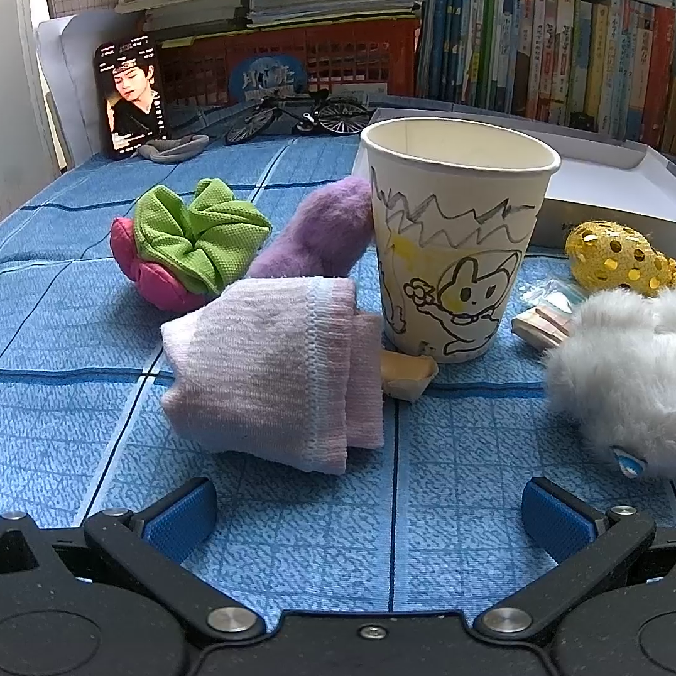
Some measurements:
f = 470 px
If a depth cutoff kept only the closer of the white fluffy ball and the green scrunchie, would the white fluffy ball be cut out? no
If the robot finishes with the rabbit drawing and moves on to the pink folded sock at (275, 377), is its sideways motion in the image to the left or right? left
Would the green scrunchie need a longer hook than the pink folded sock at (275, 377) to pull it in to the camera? yes
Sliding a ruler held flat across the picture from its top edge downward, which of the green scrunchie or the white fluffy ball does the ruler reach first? the green scrunchie
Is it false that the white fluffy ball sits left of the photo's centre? yes
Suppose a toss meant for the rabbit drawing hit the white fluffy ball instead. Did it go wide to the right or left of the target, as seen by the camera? right
